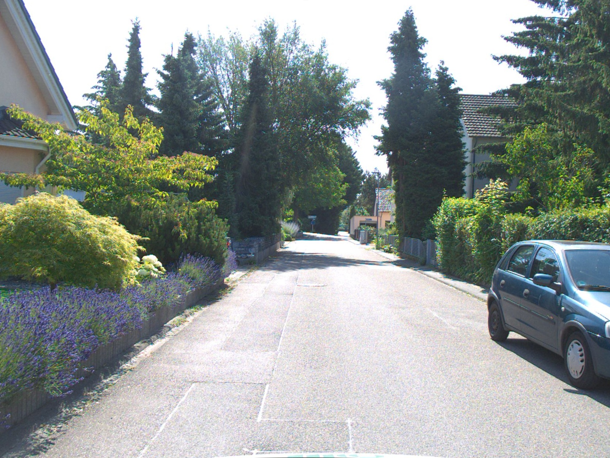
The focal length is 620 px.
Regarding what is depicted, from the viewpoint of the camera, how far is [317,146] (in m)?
33.7

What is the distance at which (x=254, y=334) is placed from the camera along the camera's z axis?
8.39 metres

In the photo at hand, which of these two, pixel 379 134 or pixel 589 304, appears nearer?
pixel 589 304

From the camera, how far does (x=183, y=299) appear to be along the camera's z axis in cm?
980

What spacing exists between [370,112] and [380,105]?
642mm

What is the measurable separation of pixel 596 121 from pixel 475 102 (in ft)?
63.7

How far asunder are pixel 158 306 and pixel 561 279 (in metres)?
5.04

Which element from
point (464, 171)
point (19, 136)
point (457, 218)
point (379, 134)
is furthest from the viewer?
point (464, 171)

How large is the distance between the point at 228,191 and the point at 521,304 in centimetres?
1825

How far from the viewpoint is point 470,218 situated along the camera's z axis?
63.7 ft

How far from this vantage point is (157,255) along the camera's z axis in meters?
10.4

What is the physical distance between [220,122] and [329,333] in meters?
20.9

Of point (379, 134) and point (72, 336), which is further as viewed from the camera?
point (379, 134)

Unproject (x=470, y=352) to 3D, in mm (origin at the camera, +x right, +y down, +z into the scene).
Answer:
(2020, 1436, 7547)

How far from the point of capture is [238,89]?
31.1 m

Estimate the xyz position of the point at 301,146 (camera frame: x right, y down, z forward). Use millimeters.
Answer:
(-186, -4285, 33690)

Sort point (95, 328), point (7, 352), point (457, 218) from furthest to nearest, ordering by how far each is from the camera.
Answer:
point (457, 218)
point (95, 328)
point (7, 352)

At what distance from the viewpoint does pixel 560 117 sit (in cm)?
2310

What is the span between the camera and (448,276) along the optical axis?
19554 millimetres

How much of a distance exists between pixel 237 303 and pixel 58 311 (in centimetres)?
639

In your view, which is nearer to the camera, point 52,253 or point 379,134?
point 52,253

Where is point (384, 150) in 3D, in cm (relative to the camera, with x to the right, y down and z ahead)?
(441, -416, 3437)

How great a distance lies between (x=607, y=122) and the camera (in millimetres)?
19463
